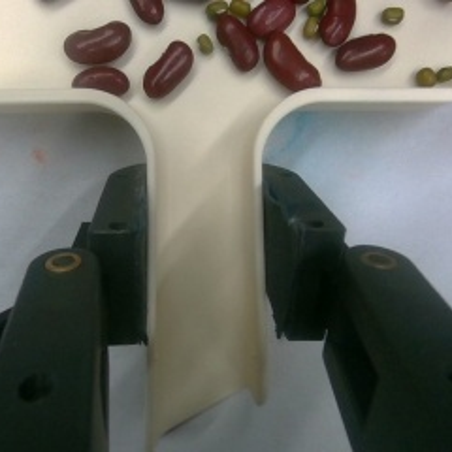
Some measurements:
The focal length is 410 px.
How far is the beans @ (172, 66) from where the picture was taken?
9.2 centimetres
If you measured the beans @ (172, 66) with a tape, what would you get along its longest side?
1.4 centimetres
